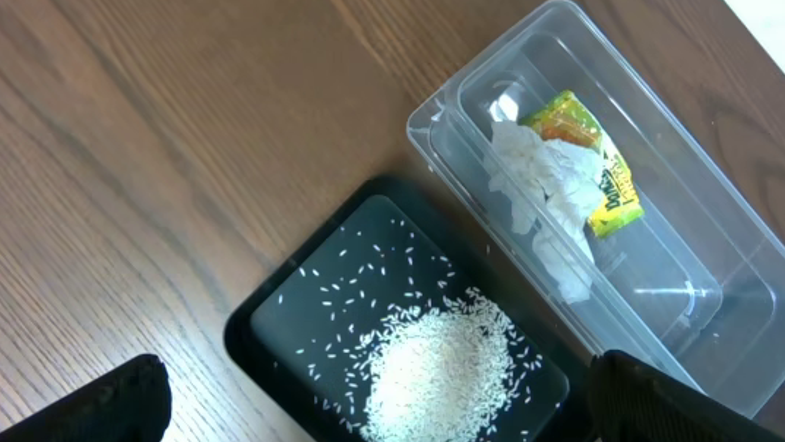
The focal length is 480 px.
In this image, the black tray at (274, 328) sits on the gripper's left.
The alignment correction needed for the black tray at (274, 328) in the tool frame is 8.3 cm left and 18.7 cm down.
